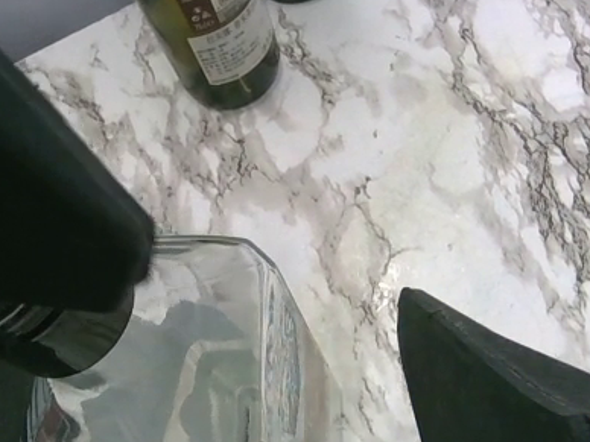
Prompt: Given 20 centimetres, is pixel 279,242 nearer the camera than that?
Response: no

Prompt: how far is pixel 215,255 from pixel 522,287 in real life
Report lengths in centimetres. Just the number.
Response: 23

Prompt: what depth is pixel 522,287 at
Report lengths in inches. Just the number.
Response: 13

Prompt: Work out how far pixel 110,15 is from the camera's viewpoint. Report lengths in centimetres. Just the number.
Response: 49

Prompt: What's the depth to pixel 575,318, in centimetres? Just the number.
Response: 32

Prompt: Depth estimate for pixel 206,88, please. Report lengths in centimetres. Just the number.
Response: 40

